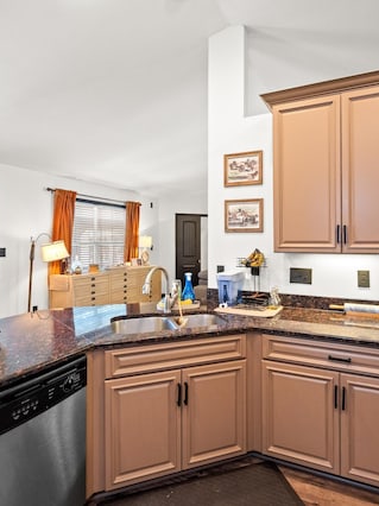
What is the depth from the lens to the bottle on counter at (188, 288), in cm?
258.2
